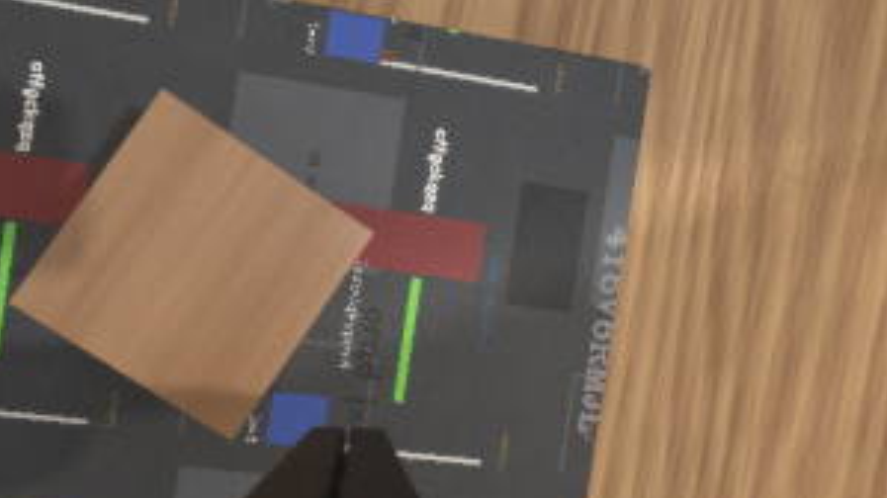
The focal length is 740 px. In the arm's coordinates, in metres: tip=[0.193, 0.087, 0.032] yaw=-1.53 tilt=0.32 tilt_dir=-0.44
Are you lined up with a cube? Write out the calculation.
Cube: at (194, 265)
Going straight down, the gripper lands at: (334, 352)
Gap right in the image ≈ -0.026 m
Gap up in the image ≈ 0.025 m
Image right, in the arm's axes = (cos(yaw), sin(yaw)) = (cos(-1.53), sin(-1.53)) = (0.041, -0.999)
Image up, in the arm's axes = (-sin(yaw), cos(yaw)) = (0.999, 0.041)
Move = gap right × image right + gap up × image up = -0.026 × (0.041, -0.999) + 0.025 × (0.999, 0.041) = (0.024, 0.027) m
Target = tip + move = (0.193, 0.087) + (0.024, 0.027) = (0.217, 0.114) m
Length of the move = √(0.024² + 0.027²) = 0.036 m
Lined up (within 0.02 m)? 0.036 ≥ 0.02, so no
